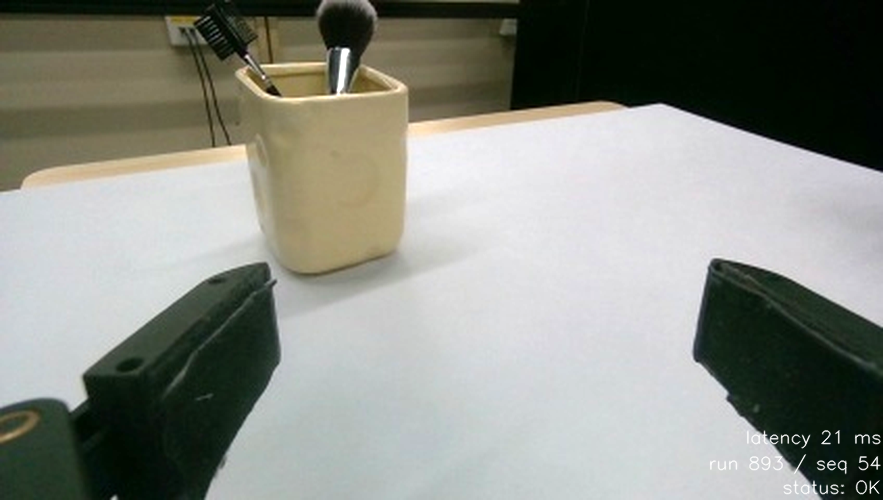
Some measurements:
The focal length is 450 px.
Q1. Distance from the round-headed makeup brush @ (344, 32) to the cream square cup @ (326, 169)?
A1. roughly 97 millimeters

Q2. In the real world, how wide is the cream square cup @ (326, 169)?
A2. roughly 90 millimeters

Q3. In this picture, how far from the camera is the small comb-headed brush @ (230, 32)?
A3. roughly 250 millimeters

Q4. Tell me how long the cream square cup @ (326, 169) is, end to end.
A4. roughly 135 millimeters

